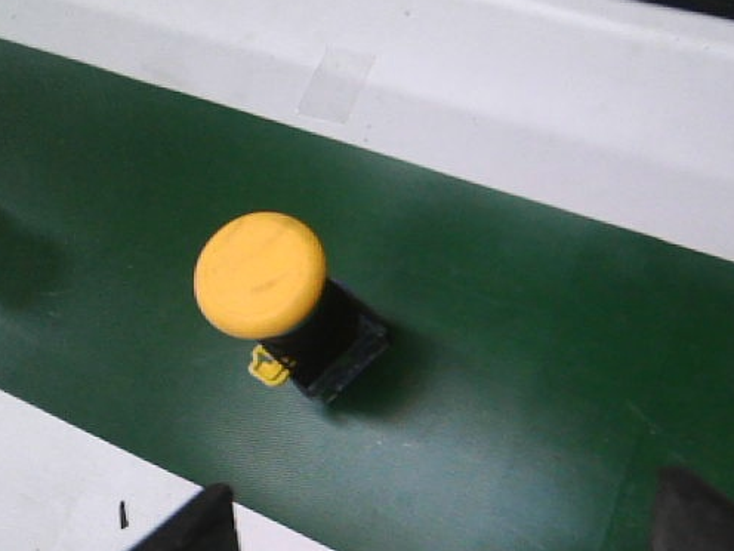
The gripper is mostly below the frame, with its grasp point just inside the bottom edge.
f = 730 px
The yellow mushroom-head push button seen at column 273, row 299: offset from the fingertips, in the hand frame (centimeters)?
left by 4.7, up by 1.2 and forward by 8.4

